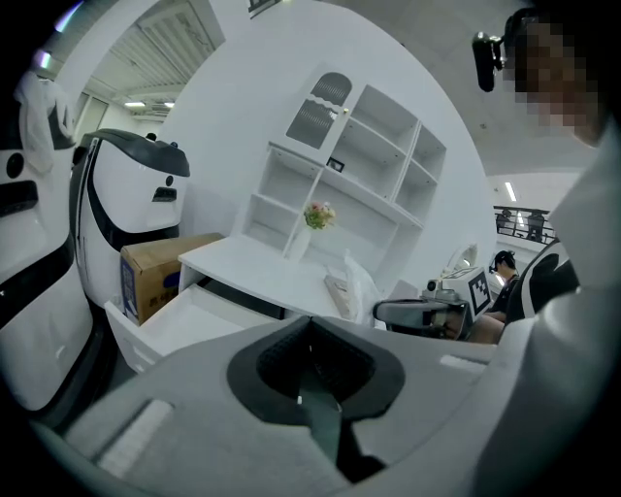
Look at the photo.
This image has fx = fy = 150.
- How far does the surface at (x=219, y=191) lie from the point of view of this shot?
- 90.4 centimetres
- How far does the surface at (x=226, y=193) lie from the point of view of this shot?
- 91.2 centimetres
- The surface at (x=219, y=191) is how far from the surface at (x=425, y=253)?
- 176.2 centimetres
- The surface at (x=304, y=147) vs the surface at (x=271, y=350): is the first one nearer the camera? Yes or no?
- No
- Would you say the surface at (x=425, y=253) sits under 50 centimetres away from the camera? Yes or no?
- No
